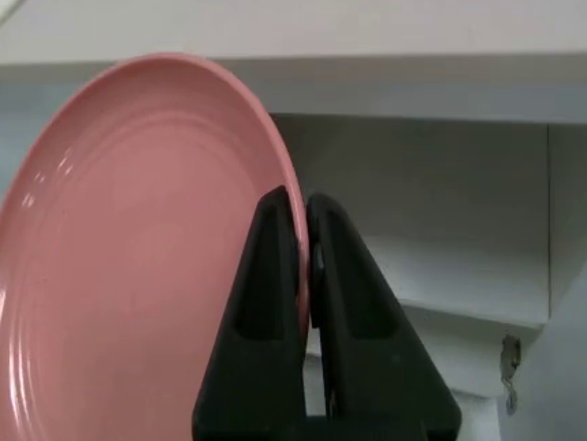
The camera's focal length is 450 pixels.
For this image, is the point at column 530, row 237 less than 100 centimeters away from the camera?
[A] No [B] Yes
B
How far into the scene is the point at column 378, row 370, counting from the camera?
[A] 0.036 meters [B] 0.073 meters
B
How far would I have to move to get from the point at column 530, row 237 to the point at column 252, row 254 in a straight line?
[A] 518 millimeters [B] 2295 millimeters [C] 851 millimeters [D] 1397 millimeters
A
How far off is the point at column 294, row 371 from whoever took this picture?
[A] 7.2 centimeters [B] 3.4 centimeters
A
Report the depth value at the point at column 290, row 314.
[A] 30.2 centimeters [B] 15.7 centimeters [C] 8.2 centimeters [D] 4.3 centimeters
C
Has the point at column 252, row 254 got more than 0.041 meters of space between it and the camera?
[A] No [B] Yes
B
